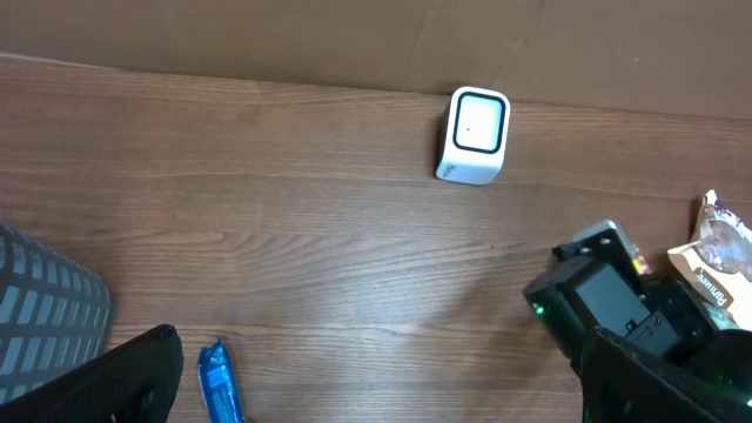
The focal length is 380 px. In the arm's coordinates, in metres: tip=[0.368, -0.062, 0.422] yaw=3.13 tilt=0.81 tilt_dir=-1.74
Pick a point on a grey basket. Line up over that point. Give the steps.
Grey basket: at (55, 299)
Where the gripper would land: (321, 348)
Gap right in the picture ≈ -0.238 m
Gap up in the picture ≈ 0.037 m
Picture right, in the arm's axes = (cos(yaw), sin(yaw)) = (cos(3.13), sin(3.13)) = (-1.000, 0.012)
Picture up, in the arm's axes = (-sin(yaw), cos(yaw)) = (-0.012, -1.000)
Move = gap right × picture right + gap up × picture up = -0.238 × (-1.000, 0.012) + 0.037 × (-0.012, -1.000) = (0.238, -0.040) m
Goal = tip + move = (0.368, -0.062) + (0.238, -0.040) = (0.606, -0.102) m
Length of the move = √(0.238² + (-0.040)²) = 0.241 m
Lined up already (within 0.02 m)? 0.241 ≥ 0.02, so no
